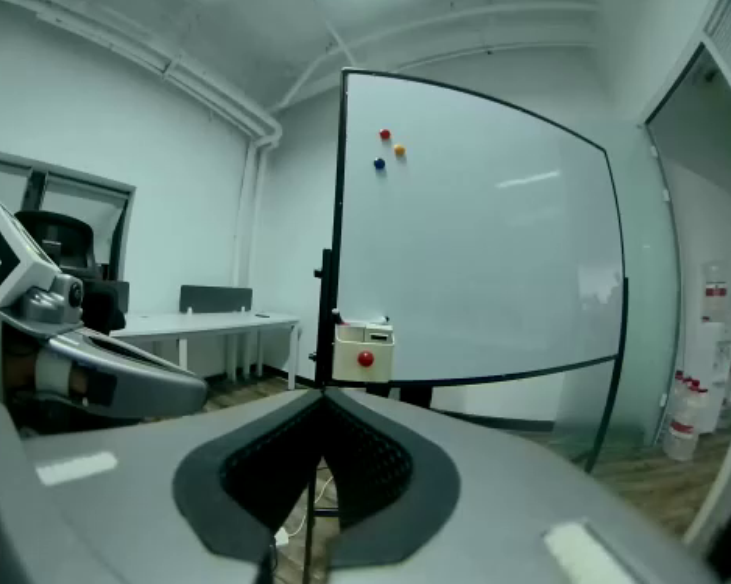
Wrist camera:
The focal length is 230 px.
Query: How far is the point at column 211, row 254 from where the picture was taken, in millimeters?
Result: 1958 millimeters
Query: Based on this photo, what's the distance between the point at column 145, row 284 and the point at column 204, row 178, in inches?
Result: 44.8 inches
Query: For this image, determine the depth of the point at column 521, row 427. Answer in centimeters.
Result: 161.4 centimeters
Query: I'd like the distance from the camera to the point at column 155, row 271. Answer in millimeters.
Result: 1482 millimeters
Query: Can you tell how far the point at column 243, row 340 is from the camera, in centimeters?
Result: 228.3 centimeters
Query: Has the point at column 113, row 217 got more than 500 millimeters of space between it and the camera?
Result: yes
